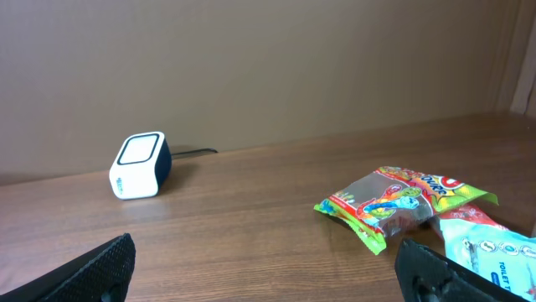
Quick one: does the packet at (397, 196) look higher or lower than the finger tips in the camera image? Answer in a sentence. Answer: In the camera image, the packet at (397, 196) appears higher than the finger tips.
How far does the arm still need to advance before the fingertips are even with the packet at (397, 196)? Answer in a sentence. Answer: The forward distance from the fingertips along the approach axis to the packet at (397, 196) is 18.9 centimeters.
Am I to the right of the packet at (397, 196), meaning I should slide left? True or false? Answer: false
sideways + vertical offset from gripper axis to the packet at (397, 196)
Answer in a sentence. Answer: Aligning the claw with the packet at (397, 196) in the tool frame takes 14.9 centimeters right and 10.6 centimeters down.
